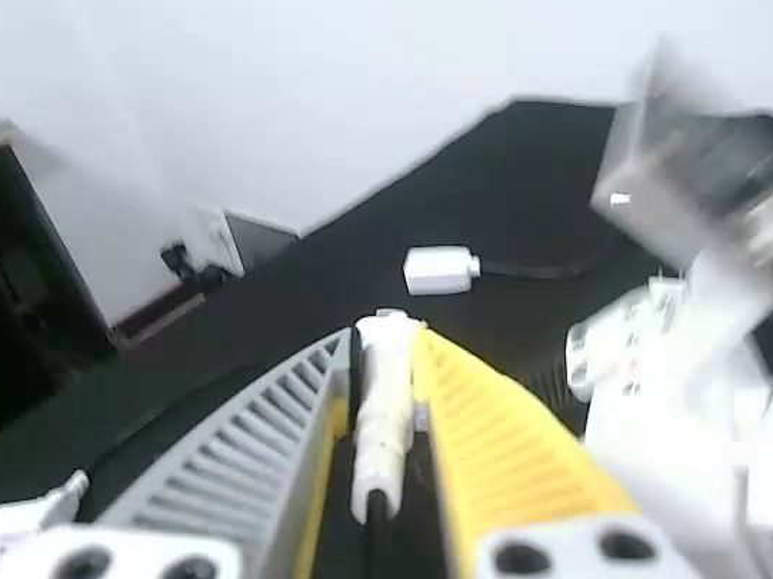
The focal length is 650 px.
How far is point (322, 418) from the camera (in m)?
0.104
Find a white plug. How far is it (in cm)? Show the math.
Position in the image: (437, 270)
Edges: (405, 272), (479, 268)
Size in pixels = sqrt((479 - 405)^2 + (272 - 268)^2) = 74 px
True size ≈ 5.6 cm
Depth = focal length * true size / size in pixels = 650 * 5.6 / 74 = 49.2 cm
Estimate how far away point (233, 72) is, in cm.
125.9
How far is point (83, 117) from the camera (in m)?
1.565
